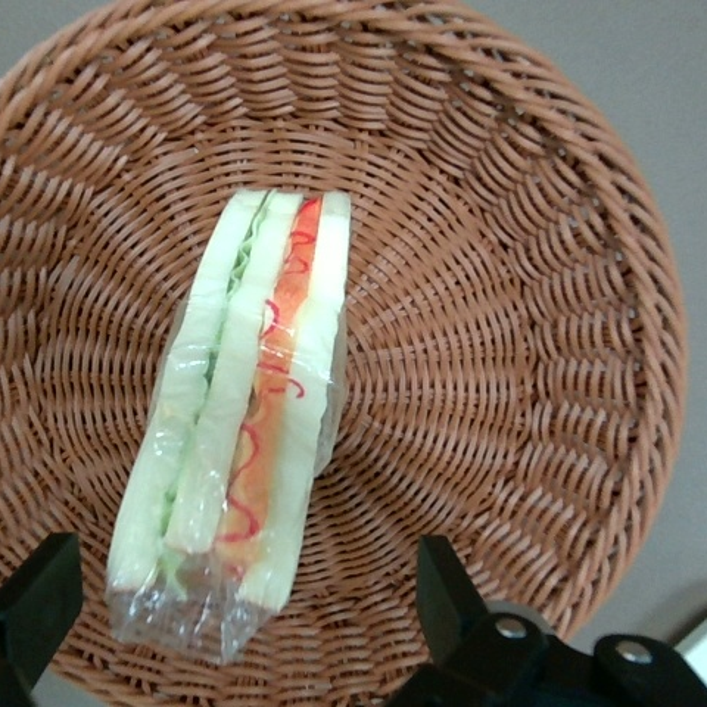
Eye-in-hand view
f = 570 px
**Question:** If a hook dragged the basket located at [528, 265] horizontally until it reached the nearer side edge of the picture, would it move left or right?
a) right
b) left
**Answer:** a

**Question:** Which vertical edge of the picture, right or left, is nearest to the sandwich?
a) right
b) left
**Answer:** b

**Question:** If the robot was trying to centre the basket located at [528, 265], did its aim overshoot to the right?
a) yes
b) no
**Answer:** b

